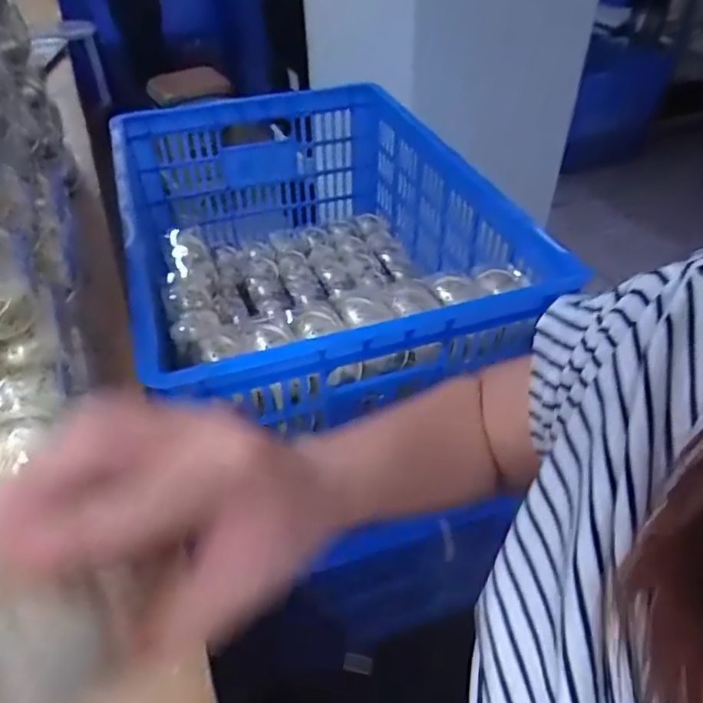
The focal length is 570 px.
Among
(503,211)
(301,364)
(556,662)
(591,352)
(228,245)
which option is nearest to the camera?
(556,662)

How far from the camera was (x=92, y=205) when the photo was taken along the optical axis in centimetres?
80.7

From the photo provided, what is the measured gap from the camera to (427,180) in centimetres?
94.3

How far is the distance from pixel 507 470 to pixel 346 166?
0.901m

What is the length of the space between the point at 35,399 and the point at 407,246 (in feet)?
2.558

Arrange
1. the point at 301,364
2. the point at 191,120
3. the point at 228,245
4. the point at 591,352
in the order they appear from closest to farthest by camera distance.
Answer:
1. the point at 591,352
2. the point at 301,364
3. the point at 191,120
4. the point at 228,245

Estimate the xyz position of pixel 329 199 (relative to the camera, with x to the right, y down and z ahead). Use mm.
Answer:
(-46, -320, 1202)

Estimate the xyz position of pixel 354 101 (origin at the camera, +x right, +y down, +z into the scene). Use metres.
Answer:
(0.005, -0.460, 1.048)

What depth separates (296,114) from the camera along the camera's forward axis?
1.032 meters

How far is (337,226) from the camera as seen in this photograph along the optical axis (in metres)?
1.158

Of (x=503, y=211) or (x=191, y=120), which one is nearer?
(x=503, y=211)

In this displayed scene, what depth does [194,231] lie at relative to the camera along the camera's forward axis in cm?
112.8

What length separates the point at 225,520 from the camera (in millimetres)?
197

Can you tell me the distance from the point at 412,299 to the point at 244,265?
1.620 ft

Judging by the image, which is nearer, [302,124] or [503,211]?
[503,211]

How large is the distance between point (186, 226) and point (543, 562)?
3.327 ft

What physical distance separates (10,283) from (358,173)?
88.0cm

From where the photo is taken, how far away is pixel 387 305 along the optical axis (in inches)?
26.62

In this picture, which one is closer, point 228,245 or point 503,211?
point 503,211

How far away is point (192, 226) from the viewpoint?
44.26 inches

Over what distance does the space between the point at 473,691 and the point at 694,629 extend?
0.131m

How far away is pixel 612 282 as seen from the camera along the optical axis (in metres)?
2.518

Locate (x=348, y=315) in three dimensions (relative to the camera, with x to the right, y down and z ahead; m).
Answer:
(-0.004, -0.043, 0.672)
